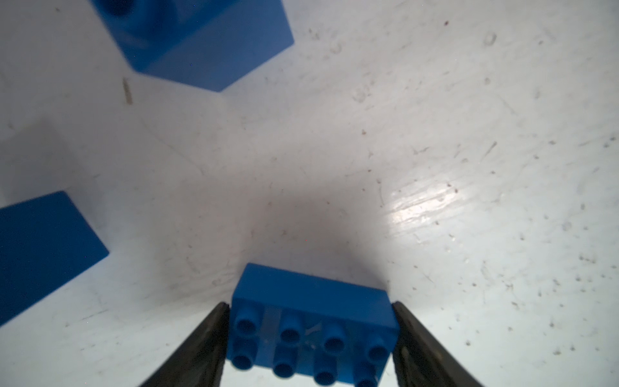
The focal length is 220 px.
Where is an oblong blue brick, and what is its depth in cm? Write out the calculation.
Pixel: (312, 323)
Edges: (230, 313), (395, 346)
Size in pixels = sqrt((395 - 230)^2 + (346 - 313)^2) = 168 px
Real size ≈ 6.3 cm
Distance = focal length * real size / size in pixels = 220 * 6.3 / 168 = 8.2 cm
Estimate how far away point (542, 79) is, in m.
0.072
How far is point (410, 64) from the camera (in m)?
0.072
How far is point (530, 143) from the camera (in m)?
0.077
